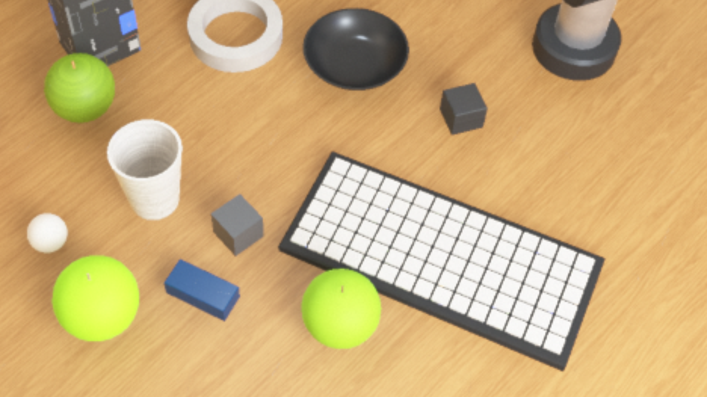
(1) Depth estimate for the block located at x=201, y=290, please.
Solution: 105 centimeters
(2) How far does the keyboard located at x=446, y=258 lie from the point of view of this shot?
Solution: 109 centimeters
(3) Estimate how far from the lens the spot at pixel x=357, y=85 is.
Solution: 121 centimeters
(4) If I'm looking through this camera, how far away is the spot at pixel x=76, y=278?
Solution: 99 centimeters
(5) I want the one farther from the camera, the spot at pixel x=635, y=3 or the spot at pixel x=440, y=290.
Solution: The spot at pixel x=635, y=3
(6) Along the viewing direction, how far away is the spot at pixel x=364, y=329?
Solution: 100 centimeters
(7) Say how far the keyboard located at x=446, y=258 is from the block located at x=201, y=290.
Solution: 25 centimeters
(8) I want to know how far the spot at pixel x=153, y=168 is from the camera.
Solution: 112 centimeters
